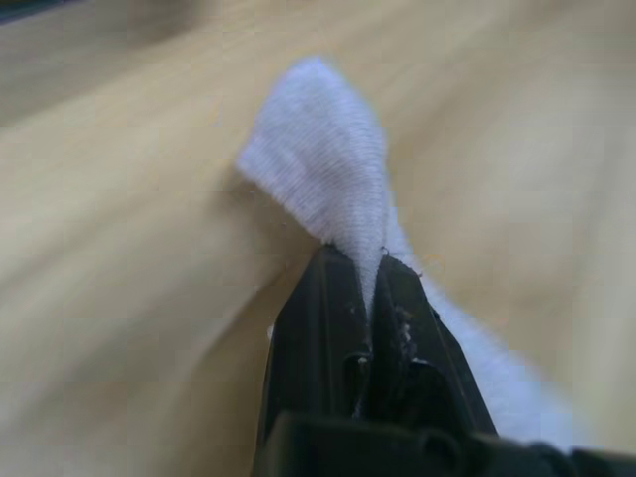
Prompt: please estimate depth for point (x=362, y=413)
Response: Approx. 0.069 m

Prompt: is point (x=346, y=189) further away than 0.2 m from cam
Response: No

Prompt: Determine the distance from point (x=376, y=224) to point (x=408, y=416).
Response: Approx. 0.038 m

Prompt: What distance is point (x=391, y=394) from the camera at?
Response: Approx. 0.063 m

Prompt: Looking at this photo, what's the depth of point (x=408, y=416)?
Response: Approx. 0.064 m

